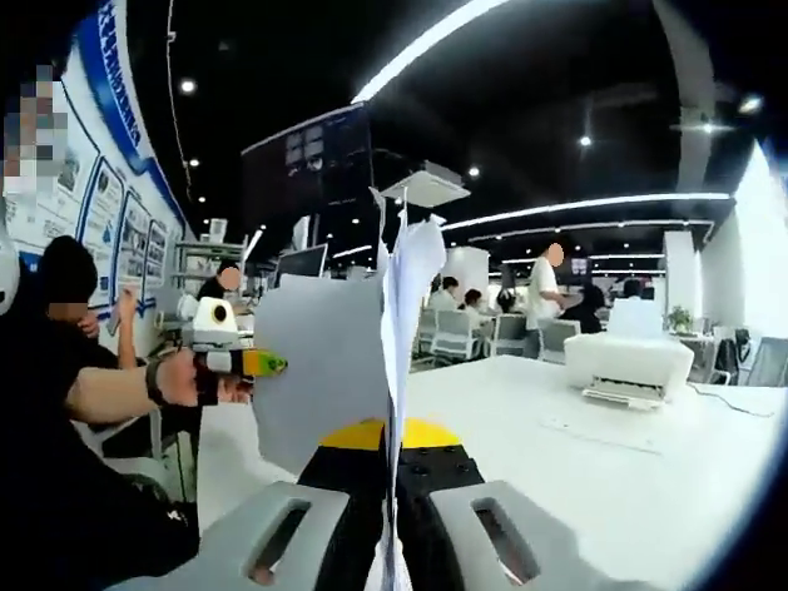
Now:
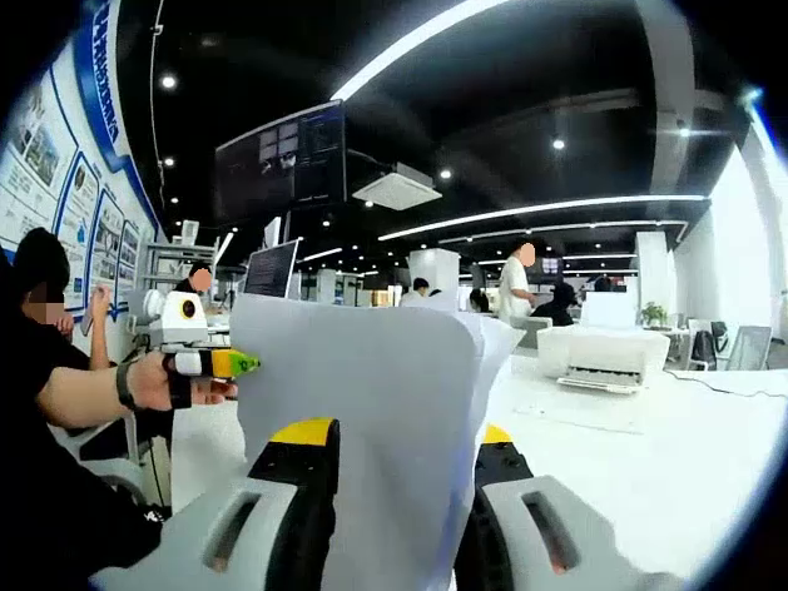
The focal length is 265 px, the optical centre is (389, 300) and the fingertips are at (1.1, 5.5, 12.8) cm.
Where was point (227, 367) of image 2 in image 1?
[256, 366]
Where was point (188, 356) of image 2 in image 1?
[219, 354]
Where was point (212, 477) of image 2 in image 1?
[237, 477]
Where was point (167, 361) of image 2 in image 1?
[197, 358]
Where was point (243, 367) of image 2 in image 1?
[271, 366]
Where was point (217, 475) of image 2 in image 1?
[242, 475]
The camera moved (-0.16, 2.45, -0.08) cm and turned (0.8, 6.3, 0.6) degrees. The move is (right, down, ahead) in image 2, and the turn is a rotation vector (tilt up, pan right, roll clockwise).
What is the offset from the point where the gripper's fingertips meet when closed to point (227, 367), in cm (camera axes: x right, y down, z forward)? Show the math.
Same point in image 1: (256, 366)
Lens distortion: too large to triangulate
Estimated depth ≈ 21.0 cm
Right of the camera ≈ -15.2 cm
Down from the camera ≈ 6.3 cm
Offset = (right, down, depth) - fingertips = (-15.2, 6.3, 21.0) - (1.1, 5.5, 12.8) = (-16.3, 0.8, 8.2) cm
Would the fingertips close on that exact spot? no
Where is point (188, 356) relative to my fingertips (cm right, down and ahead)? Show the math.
Same point in image 1: (219, 354)
Lens distortion: too large to triangulate
Estimated depth ≈ 20.1 cm
Right of the camera ≈ -19.7 cm
Down from the camera ≈ 5.5 cm
Offset = (right, down, depth) - fingertips = (-19.7, 5.5, 20.1) - (1.1, 5.5, 12.8) = (-20.8, 0.0, 7.3) cm
Would the fingertips close on that exact spot? no
